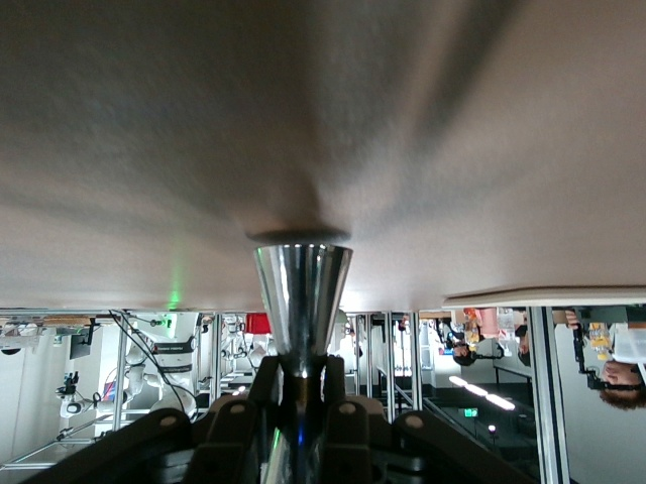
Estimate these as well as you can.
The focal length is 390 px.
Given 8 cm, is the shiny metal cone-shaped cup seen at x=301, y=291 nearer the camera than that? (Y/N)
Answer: N
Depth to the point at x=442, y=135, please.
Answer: That's 7.0 cm.
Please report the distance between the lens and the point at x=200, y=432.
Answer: Somewhere near 11.4 cm.
